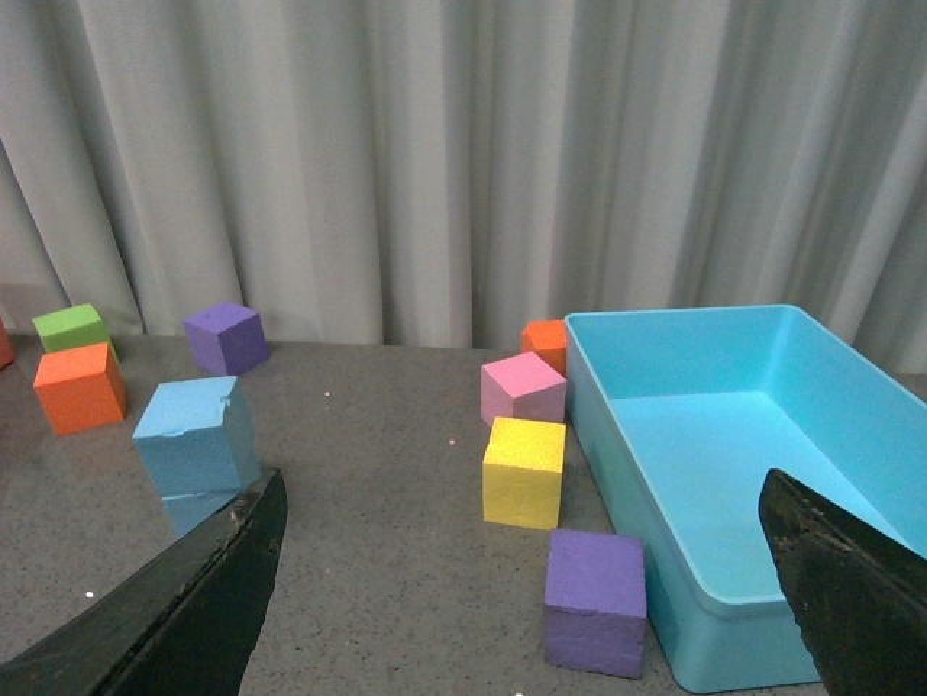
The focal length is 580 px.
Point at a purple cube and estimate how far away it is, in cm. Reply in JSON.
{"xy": [594, 593], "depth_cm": 33.2}
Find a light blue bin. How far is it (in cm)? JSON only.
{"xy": [690, 402], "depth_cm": 59.5}
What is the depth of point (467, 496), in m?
0.48
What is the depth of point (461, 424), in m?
0.57
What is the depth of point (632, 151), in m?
0.64
